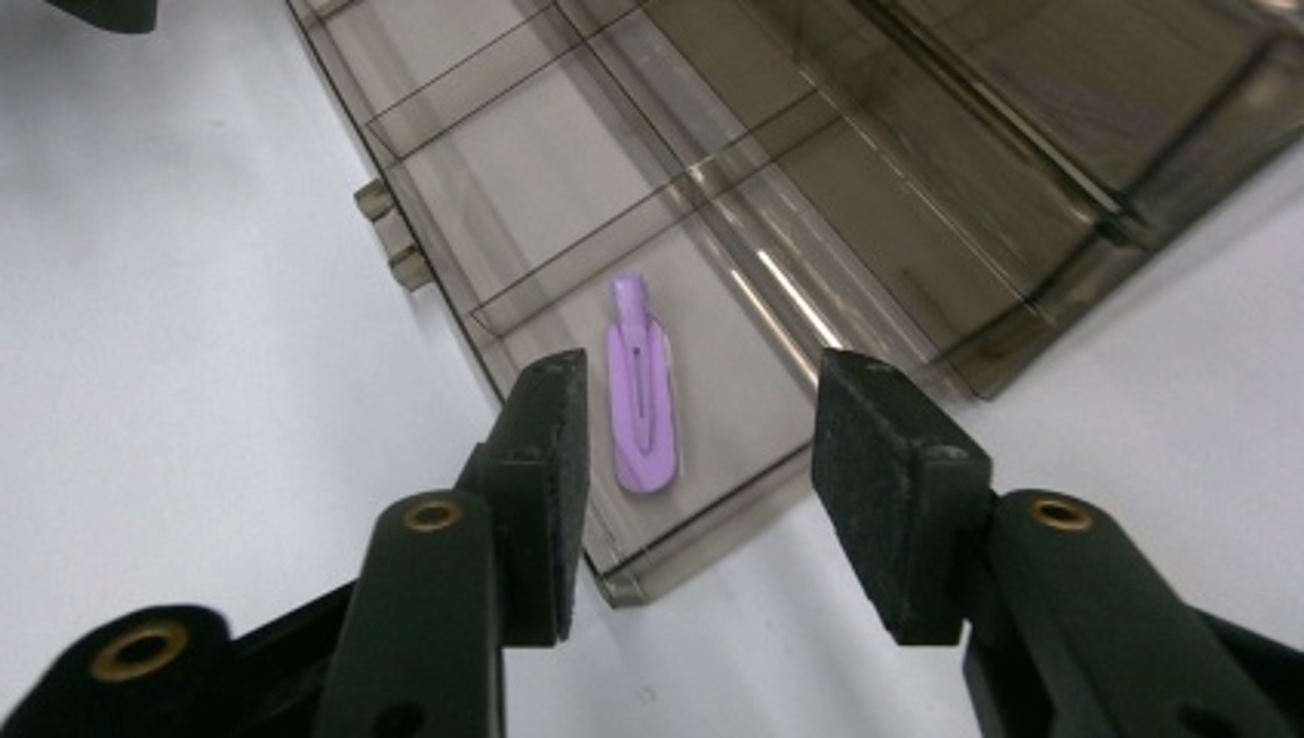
> longest dimension the small purple plastic clip
(A) 26 centimetres
(B) 6 centimetres
(C) 3 centimetres
(D) 12 centimetres
B
> Width of the small purple plastic clip greater than 3 centimetres?
(A) Yes
(B) No
B
